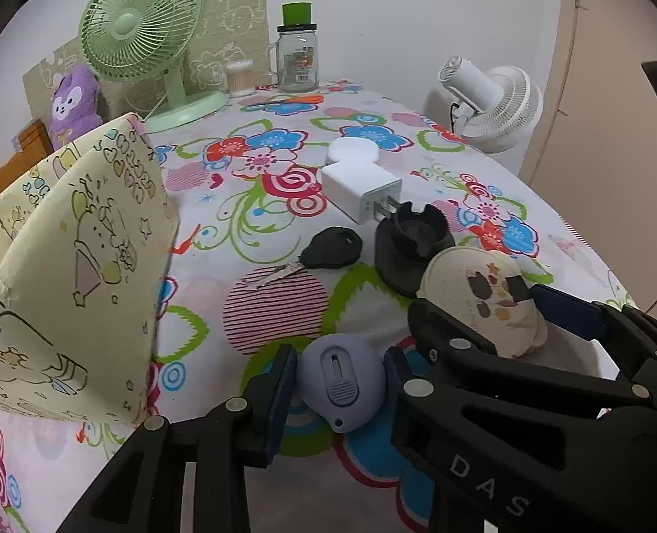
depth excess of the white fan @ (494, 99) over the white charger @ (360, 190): 35 centimetres.
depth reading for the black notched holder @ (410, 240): 16 centimetres.
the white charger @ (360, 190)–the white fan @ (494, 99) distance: 65 centimetres.
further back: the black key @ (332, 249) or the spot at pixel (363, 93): The spot at pixel (363, 93).
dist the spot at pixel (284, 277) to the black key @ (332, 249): 3 centimetres.
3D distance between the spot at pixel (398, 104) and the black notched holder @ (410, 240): 36 centimetres.
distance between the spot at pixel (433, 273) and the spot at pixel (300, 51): 48 centimetres.
